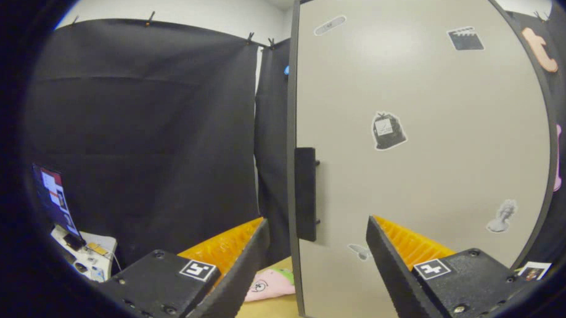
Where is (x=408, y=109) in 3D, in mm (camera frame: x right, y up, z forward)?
(144, 64, 189)

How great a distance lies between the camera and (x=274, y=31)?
1.602 m

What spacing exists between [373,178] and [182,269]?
224mm

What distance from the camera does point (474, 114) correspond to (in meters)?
0.132

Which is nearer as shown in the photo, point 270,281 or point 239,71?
point 270,281

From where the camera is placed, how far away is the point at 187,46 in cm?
94.9

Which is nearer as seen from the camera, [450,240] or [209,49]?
[450,240]

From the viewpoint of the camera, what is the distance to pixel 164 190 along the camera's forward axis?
3.127 ft

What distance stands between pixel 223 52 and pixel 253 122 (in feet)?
1.879

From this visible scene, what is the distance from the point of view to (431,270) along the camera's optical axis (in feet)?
0.188

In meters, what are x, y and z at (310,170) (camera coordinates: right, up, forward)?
(0.036, -0.017, 0.256)

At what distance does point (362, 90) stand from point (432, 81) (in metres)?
0.094

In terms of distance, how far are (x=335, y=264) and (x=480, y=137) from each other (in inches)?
11.35

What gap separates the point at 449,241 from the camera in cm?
15.6

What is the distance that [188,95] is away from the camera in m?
1.016

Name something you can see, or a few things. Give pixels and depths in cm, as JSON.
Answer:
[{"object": "handle", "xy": [305, 203], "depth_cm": 26.9}]

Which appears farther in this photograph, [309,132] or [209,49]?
[209,49]

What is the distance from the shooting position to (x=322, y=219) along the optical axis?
280mm
